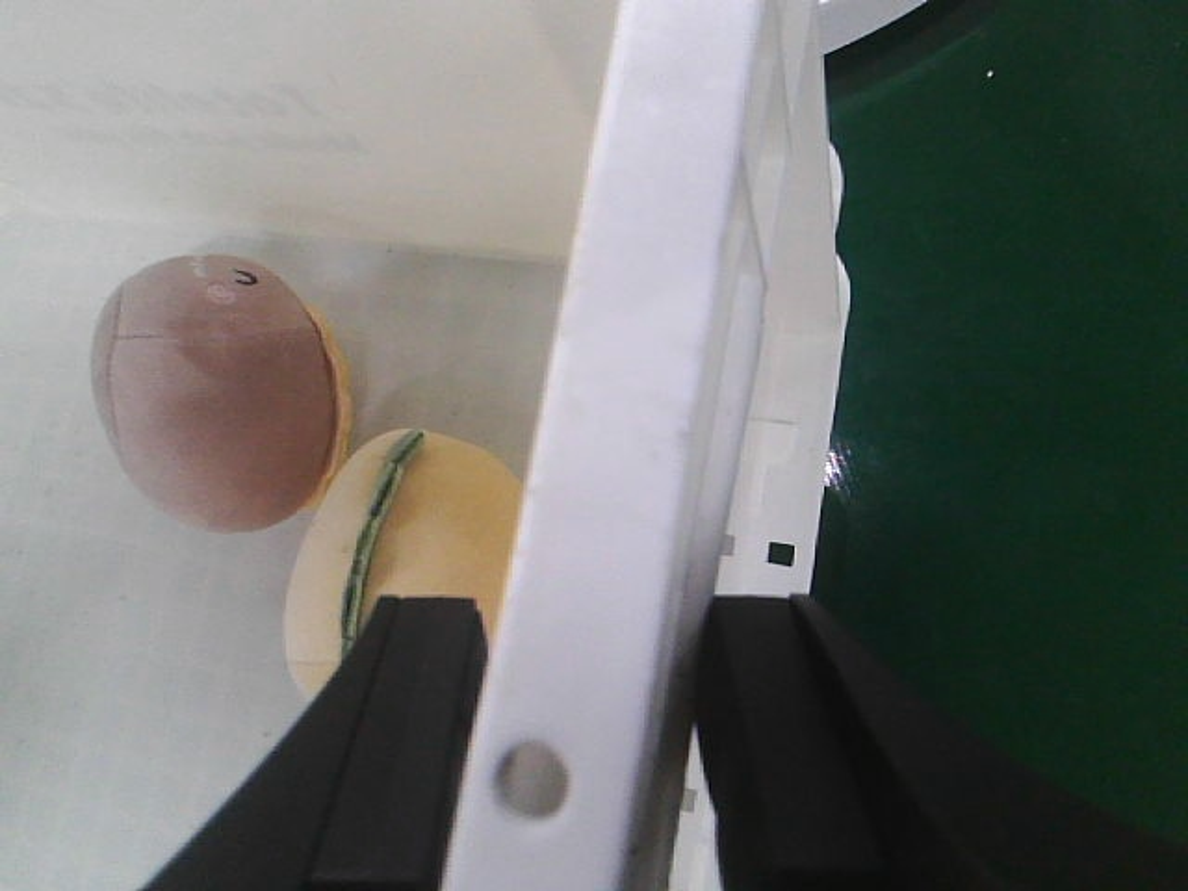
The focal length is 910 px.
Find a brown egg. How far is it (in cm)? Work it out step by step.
Position in the image: (216, 370)
Edges: (158, 264), (284, 517)
Size in pixels = sqrt((284 - 158)^2 + (517 - 264)^2) = 283 px
Actual size: about 9.0 cm
Depth = focal length * actual size / size in pixels = 910 * 9.0 / 283 = 28.9 cm
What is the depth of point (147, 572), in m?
0.352
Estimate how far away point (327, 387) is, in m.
0.306
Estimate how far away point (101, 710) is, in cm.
34.4
